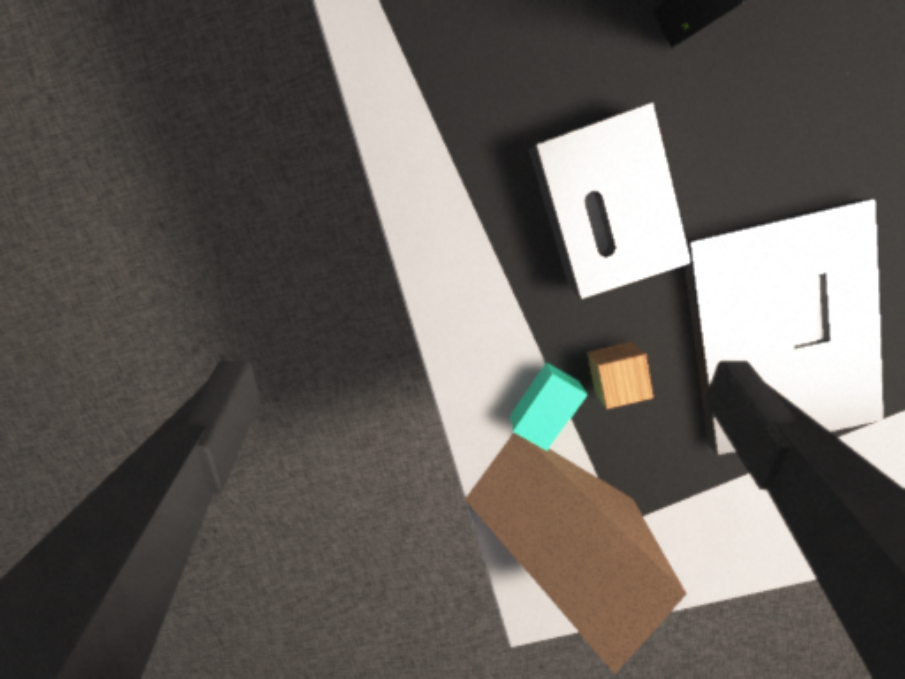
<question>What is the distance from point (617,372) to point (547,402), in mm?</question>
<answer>Around 59mm.</answer>
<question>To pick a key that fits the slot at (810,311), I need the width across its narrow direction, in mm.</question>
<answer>Around 29mm.</answer>
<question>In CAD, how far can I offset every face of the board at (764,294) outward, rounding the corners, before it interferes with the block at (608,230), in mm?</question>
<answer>Around 12mm.</answer>
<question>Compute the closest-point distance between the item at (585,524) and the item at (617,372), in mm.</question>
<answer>Around 63mm.</answer>
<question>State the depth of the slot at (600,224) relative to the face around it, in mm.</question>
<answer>Around 22mm.</answer>
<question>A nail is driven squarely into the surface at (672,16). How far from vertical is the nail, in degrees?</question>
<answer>Around 90°.</answer>
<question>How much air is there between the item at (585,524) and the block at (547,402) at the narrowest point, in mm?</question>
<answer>Around 6mm.</answer>
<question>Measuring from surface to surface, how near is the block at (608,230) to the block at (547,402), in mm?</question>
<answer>Around 64mm.</answer>
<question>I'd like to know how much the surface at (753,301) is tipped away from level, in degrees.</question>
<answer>Around 0°.</answer>
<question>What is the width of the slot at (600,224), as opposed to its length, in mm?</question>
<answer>Around 14mm.</answer>
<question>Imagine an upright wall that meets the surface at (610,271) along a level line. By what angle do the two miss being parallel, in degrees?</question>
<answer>Around 90°.</answer>
